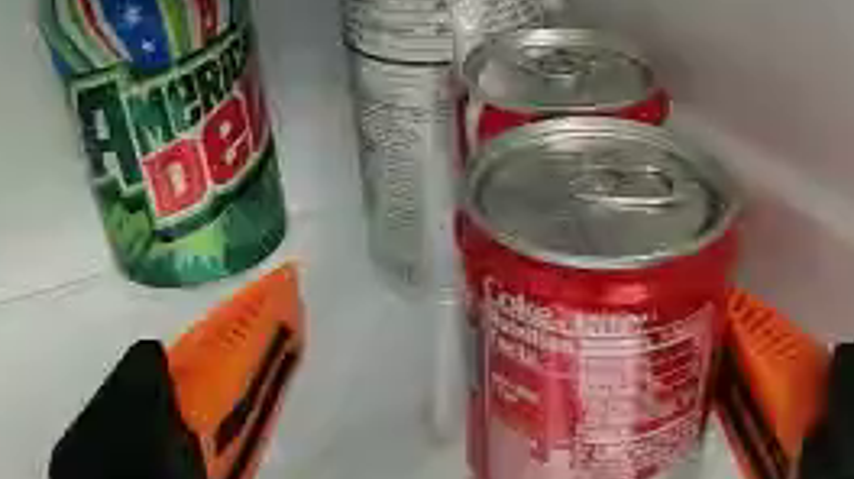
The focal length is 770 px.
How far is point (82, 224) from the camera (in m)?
0.298
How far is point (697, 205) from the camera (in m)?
0.144
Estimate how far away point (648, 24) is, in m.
0.219
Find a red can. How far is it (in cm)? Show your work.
Position in the image: (525, 76)
Endpoints: (461, 102), (645, 63)
Size in the image = sqrt((645 - 461)**2 + (102 - 63)**2) = 188 px
Real size ~ 5.0 cm
Distance from the camera = focal length * real size / size in the image = 770 * 5.0 / 188 = 20.5 cm
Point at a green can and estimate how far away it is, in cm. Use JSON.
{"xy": [147, 4], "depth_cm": 23.1}
